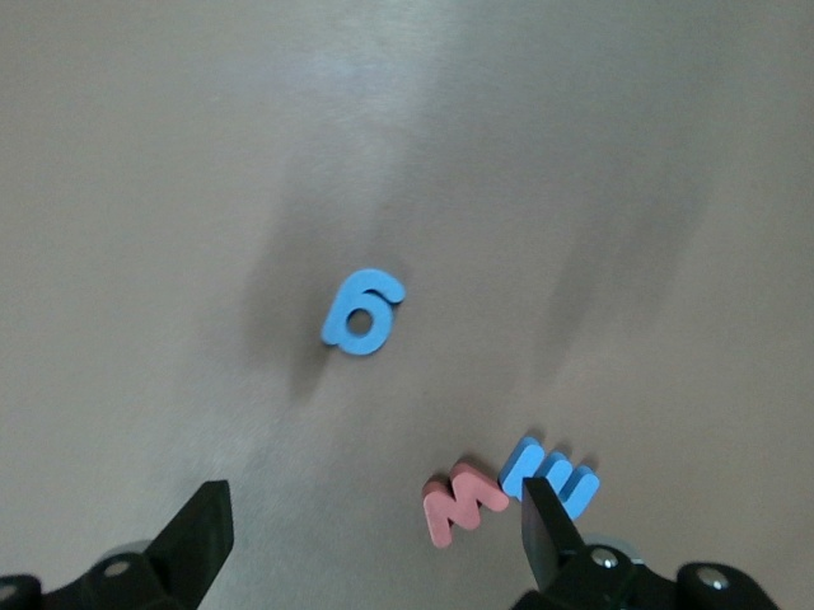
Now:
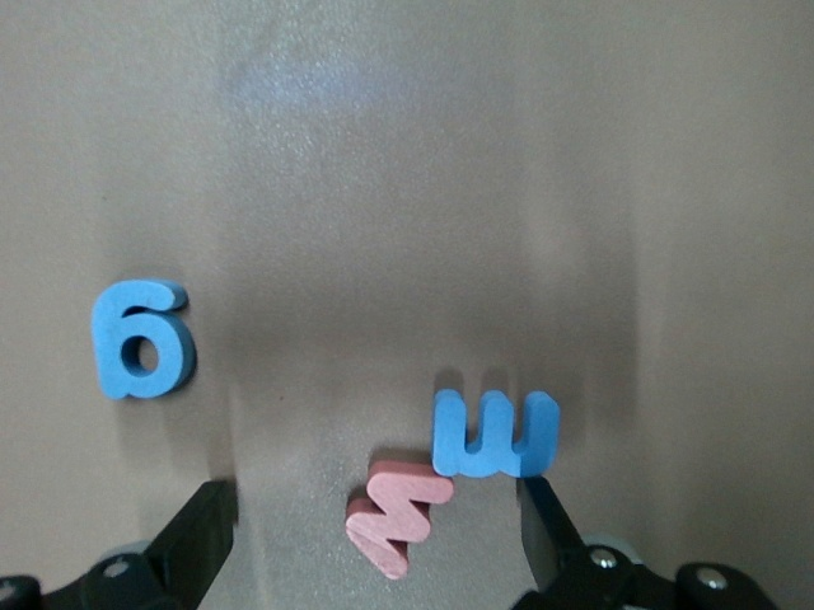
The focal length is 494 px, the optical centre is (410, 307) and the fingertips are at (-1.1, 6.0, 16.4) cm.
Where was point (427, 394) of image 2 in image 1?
[518, 436]
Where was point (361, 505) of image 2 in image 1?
[440, 487]
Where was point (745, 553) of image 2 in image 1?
out of view
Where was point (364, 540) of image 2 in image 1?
[432, 513]
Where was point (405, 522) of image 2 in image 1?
[465, 512]
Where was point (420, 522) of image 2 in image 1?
[474, 517]
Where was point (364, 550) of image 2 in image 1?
[428, 520]
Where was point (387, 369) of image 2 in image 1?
[501, 407]
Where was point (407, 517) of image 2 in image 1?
[469, 509]
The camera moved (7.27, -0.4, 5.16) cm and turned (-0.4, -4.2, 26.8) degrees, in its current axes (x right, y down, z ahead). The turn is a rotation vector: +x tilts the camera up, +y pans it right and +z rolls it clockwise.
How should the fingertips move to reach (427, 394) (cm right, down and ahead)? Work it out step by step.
Match in image 1: (518, 436)
Lens distortion: small
Corrected for the turn = (518, 436) rotated by (0.4, 4.2, -26.8) degrees = (602, 363)
Parallax in x = 602 - 427 = 175 px
Pixels from centre = 602 - 410 = 192 px
Depth = (focal length · move right - pixels from centre · move ahead) / parallax = (494 · 7.27 - 192 · 5.16) / 175 = (3591.38 - 990.72) / 175 = 2600.66 / 175 = 14.9 cm
Right of the camera = (x - centre x) · depth / focal length = (427 - 410) · 14.9 / 494 = 0.5 cm
Down from the camera = (y - centre y) · depth / focal length = (394 - 307) · 14.9 / 494 = 2.6 cm
From the fingertips = (right, down, depth) - fingertips = (0.5, 2.6, 14.9) - (-1.1, 6.0, 16.4) = (1.6, -3.4, -1.5) cm
Between the fingers? no
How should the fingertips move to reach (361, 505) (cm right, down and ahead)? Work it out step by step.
Match in image 1: (440, 487)
Lens distortion: small
Corrected for the turn = (440, 487) rotated by (0.4, 4.2, -26.8) degrees = (553, 444)
Parallax in x = 553 - 361 = 192 px
Pixels from centre = 553 - 410 = 143 px
Depth = (focal length · move right - pixels from centre · move ahead) / parallax = (494 · 7.27 - 143 · 5.16) / 192 = (3591.38 - 737.88) / 192 = 2853.5 / 192 = 14.9 cm
Right of the camera = (x - centre x) · depth / focal length = (361 - 410) · 14.9 / 494 = -1.5 cm
Down from the camera = (y - centre y) · depth / focal length = (505 - 307) · 14.9 / 494 = 6.0 cm
From the fingertips = (right, down, depth) - fingertips = (-1.5, 6.0, 14.9) - (-1.1, 6.0, 16.4) = (-0.4, 0.0, -1.5) cm
Between the fingers? yes
